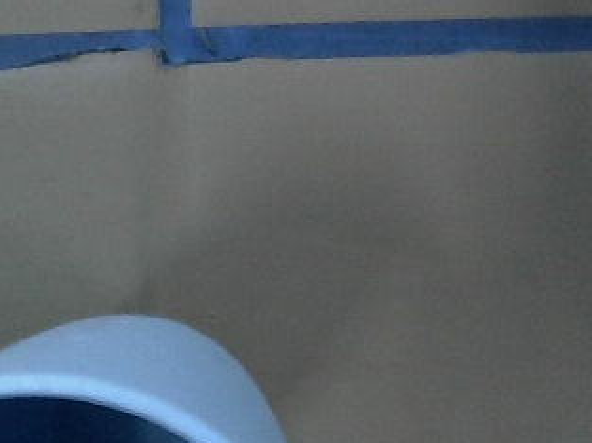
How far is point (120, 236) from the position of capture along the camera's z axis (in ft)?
0.78

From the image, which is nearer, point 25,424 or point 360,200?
point 25,424

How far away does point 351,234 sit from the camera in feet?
0.80

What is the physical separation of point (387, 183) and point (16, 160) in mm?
101

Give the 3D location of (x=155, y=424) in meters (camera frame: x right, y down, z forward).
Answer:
(-0.037, 0.053, 0.228)

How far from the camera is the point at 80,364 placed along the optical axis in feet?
0.56

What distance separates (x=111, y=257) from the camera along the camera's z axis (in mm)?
236

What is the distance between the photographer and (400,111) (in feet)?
0.80

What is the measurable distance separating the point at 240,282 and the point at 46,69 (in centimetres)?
7.8

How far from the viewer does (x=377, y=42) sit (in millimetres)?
244

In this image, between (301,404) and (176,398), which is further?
(301,404)

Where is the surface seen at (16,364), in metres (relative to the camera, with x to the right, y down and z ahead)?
(-0.053, 0.027, 0.165)

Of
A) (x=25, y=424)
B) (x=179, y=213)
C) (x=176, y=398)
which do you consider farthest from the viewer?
(x=179, y=213)

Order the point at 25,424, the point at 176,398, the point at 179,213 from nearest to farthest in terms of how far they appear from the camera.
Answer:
1. the point at 176,398
2. the point at 25,424
3. the point at 179,213

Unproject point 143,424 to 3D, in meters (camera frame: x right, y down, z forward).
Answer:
(-0.040, 0.053, 0.229)

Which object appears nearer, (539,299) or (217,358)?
(217,358)

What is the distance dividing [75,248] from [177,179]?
0.03m

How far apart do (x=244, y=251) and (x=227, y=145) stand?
2.9 cm

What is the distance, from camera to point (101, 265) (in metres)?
0.24

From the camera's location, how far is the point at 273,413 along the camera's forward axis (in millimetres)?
239

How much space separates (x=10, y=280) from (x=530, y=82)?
0.15 metres

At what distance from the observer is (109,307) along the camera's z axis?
0.24 m

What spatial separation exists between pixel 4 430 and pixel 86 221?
0.06 meters
